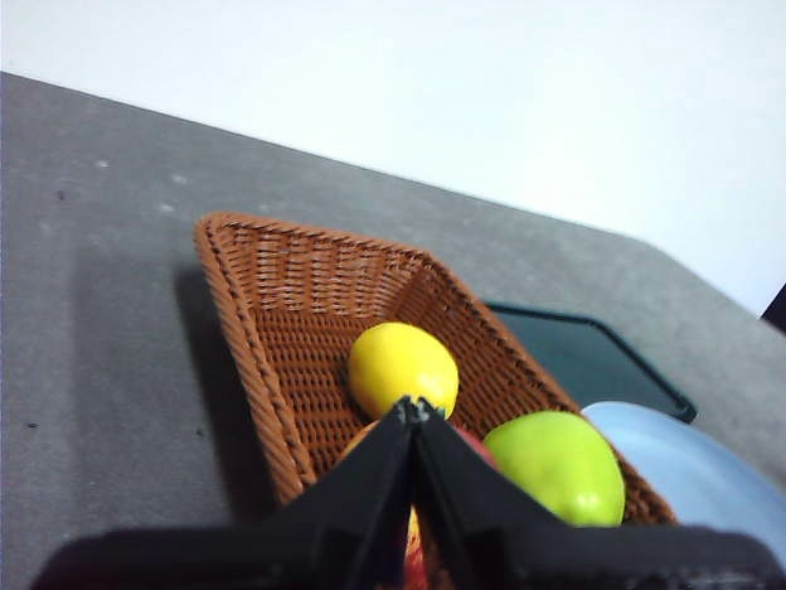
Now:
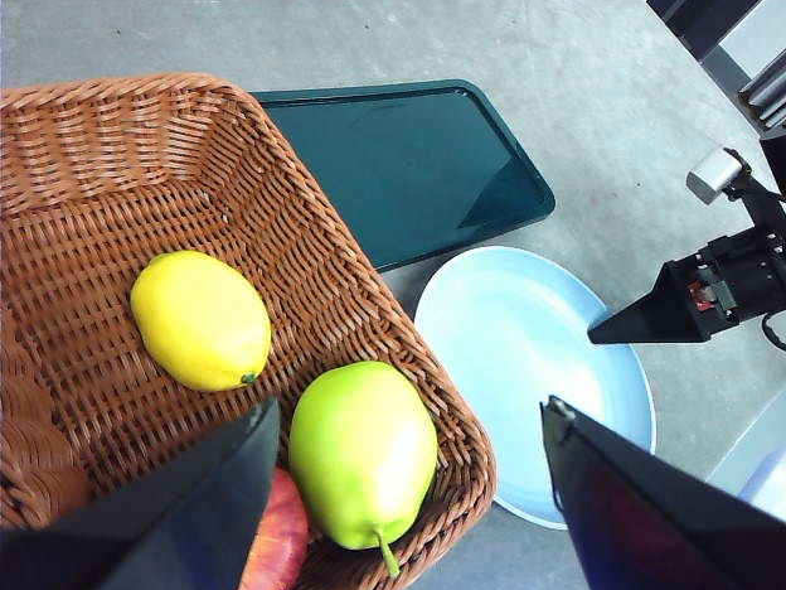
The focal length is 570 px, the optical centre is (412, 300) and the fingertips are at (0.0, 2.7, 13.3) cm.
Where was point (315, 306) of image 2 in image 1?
[488, 404]
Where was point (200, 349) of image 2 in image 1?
[406, 378]
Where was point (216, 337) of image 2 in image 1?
[418, 372]
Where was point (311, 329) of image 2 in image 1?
[483, 425]
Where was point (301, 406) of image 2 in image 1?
[491, 434]
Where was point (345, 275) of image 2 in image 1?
[517, 373]
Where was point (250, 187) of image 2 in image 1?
[433, 322]
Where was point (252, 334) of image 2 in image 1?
[447, 378]
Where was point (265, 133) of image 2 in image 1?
[452, 280]
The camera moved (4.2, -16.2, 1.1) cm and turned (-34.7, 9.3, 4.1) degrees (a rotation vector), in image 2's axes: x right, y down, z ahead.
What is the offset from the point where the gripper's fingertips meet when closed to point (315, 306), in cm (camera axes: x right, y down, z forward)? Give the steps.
In image 1: (488, 404)
Lens distortion: small
With the camera's turn undone = (488, 404) rotated by (34.7, -9.3, -4.1) degrees = (389, 39)
Disparity in y = 39 - 306 = -267 px
Pixels from centre = 39 - 300 = -261 px
Depth = (focal length * move down - pixels from centre * move ahead) / disparity = (570 * (-16.2) - (-261) * 1.1) / (-267) = (-9234 - (-287.1)) / (-267) = -8946.9 / (-267) = 33.5 cm
Right of the camera = (x - centre x) * depth / focal length = (315 - 412) * 33.5 / 570 = -5.7 cm
Down from the camera = (y - centre y) * depth / focal length = (306 - 300) * 33.5 / 570 = 0.4 cm
Offset = (right, down, depth) - fingertips = (-5.7, 0.4, 33.5) - (0.0, 2.7, 13.3) = (-5.7, -2.3, 20.2) cm
Between the fingers? no
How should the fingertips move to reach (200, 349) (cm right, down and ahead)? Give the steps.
In image 1: (406, 378)
Lens distortion: small
With the camera's turn undone = (406, 378) rotated by (34.7, -9.3, -4.1) degrees = (296, 13)
Disparity in y = 13 - 349 = -336 px
Pixels from centre = 13 - 300 = -287 px
Depth = (focal length * move down - pixels from centre * move ahead) / disparity = (570 * (-16.2) - (-287) * 1.1) / (-336) = (-9234 - (-315.7)) / (-336) = -8918.3 / (-336) = 26.5 cm
Right of the camera = (x - centre x) * depth / focal length = (200 - 412) * 26.5 / 570 = -9.9 cm
Down from the camera = (y - centre y) * depth / focal length = (349 - 300) * 26.5 / 570 = 2.3 cm
Offset = (right, down, depth) - fingertips = (-9.9, 2.3, 26.5) - (0.0, 2.7, 13.3) = (-9.9, -0.4, 13.2) cm
Between the fingers? no
